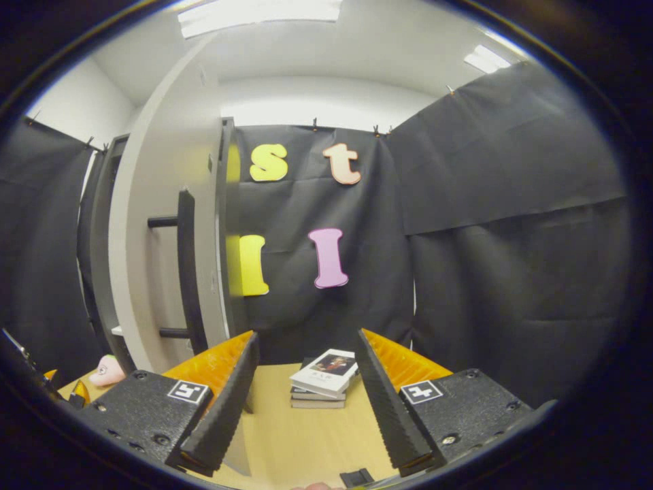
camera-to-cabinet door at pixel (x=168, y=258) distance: 0.154 m
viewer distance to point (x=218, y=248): 0.405 m
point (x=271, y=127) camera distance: 0.986 m
